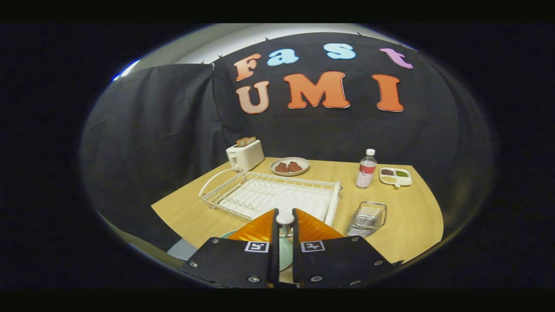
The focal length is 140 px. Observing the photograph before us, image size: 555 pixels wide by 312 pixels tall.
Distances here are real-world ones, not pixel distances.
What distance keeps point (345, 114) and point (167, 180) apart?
1.326 metres

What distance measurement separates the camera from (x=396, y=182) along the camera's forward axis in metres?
0.437

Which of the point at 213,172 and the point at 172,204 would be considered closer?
the point at 172,204

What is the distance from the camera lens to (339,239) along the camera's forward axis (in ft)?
0.251

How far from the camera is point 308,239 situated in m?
0.085

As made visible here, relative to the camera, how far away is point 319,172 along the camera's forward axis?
2.142ft

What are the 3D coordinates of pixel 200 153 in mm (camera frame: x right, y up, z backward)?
(-691, 78, -1065)

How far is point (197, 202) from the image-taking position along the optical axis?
1.628 feet

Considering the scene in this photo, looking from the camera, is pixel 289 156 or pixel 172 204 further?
pixel 289 156

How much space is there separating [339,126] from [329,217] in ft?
2.049

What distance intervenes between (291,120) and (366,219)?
0.750 m

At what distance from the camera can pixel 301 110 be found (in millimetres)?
801

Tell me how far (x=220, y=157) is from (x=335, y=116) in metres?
0.977

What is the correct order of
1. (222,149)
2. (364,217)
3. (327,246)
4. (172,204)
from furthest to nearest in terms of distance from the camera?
(222,149) > (172,204) > (364,217) > (327,246)

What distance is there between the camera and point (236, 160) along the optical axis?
0.707 metres

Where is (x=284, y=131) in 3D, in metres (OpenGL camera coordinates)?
(0.020, 0.228, -0.917)

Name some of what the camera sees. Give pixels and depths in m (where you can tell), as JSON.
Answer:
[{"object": "tabletop", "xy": [412, 216]}, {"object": "spoon", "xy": [285, 217], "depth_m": 0.122}]

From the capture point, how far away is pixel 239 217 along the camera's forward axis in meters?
0.408
